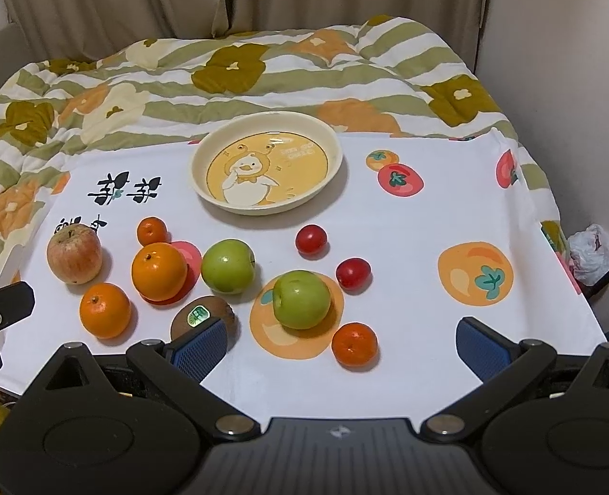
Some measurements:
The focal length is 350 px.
Prompt: From the camera's point of view, is the spot at pixel x=349, y=266 more than 70 cm away?
Response: nope

Prompt: Does the gap between the lens and the cloth at pixel x=429, y=227 exceed 16 cm?
Response: yep

Prompt: ok so the spot at pixel x=300, y=333 and the empty duck plate at pixel x=265, y=163, which one is further away from the camera in this shot
Response: the empty duck plate at pixel x=265, y=163

